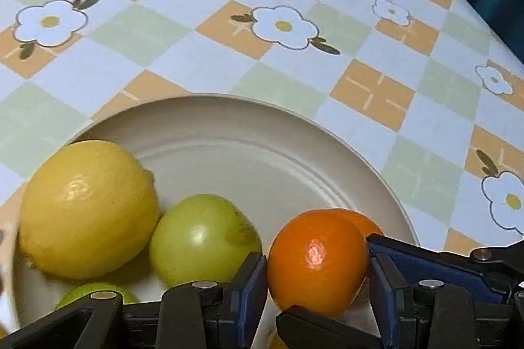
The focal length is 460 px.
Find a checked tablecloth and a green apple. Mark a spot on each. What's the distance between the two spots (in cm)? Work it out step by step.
Checked tablecloth: pixel (376, 90), depth ≈ 34.2 cm
Green apple: pixel (203, 242), depth ≈ 17.5 cm
Gap across the image ≈ 12.2 cm
Depth gap = 34.2 - 17.5 = 16.7 cm
Distance = √(gap across the image² + depth gap²) = √(12.2² + 16.7²) = 20.7 cm
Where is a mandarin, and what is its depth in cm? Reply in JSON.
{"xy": [318, 260], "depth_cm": 14.7}
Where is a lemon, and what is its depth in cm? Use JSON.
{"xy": [86, 206], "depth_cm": 16.2}
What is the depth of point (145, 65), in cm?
28.7
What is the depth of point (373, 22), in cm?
40.3
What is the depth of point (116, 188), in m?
0.170
